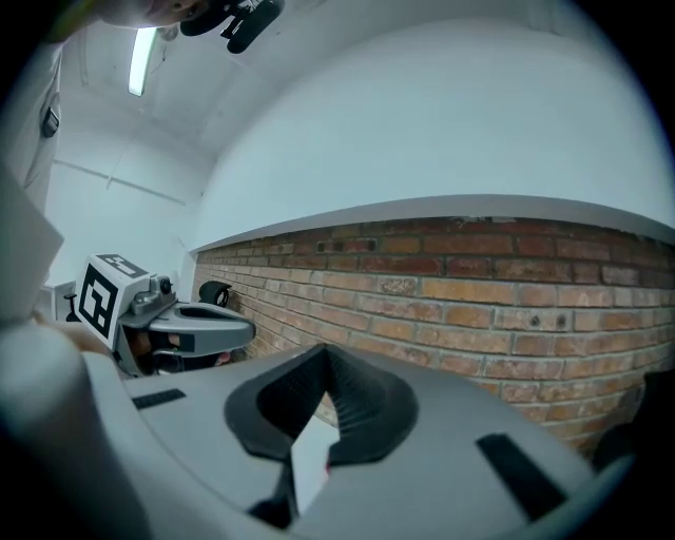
How much distance lies between the surface at (340, 257) and the surface at (284, 277), point to point?
27.7 centimetres.

Can you tell how far the surface at (215, 229) is from the camera?
94.8 centimetres.

Say the depth of the surface at (340, 257).
51.4 centimetres.

How far from the camera would you say the surface at (284, 277) is?
64.9 centimetres.

